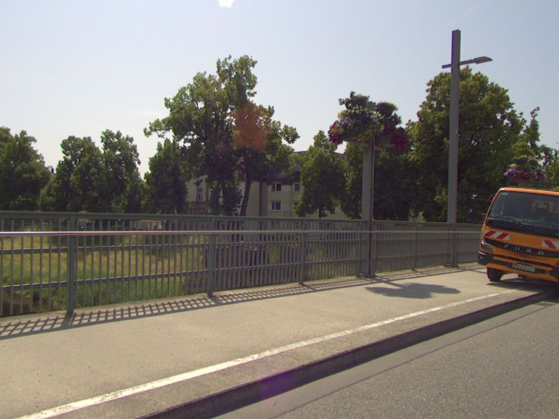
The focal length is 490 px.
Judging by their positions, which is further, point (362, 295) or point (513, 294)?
point (513, 294)

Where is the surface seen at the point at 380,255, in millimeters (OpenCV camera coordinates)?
(2431, 1082, 12255)

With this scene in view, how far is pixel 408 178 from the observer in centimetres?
4644

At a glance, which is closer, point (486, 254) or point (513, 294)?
point (513, 294)

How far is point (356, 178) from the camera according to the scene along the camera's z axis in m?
49.6

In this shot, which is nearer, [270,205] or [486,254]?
[486,254]

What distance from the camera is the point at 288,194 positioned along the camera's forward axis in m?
72.1

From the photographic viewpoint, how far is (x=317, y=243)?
1027 centimetres

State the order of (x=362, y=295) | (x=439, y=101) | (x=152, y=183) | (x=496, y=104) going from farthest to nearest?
(x=152, y=183) > (x=439, y=101) > (x=496, y=104) > (x=362, y=295)

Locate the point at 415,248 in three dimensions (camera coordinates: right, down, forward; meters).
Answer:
(3.61, 1.02, 13.62)

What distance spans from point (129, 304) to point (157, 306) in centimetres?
228

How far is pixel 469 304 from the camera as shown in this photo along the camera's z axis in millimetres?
8313

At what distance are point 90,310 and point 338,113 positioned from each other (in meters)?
31.7

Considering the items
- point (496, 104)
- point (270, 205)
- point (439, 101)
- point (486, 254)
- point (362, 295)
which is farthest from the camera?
point (270, 205)

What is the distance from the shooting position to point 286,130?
161 ft

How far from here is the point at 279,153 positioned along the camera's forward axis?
5048 centimetres

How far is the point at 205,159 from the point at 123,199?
24.8 m

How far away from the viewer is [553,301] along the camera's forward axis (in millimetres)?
10206

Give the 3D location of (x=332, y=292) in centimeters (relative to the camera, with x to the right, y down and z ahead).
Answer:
(91, 142, 883)

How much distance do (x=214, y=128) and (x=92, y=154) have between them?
28852 millimetres

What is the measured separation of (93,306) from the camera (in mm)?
38073

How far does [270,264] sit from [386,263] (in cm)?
430

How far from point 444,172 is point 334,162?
11858mm
